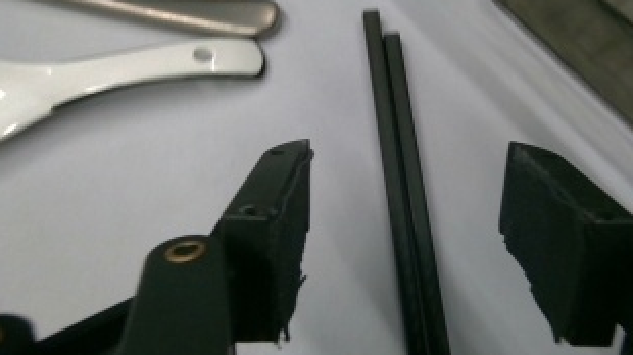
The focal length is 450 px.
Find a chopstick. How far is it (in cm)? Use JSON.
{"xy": [427, 343], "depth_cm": 12.0}
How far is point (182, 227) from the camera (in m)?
0.135
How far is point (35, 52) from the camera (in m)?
0.163
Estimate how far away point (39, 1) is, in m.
0.173
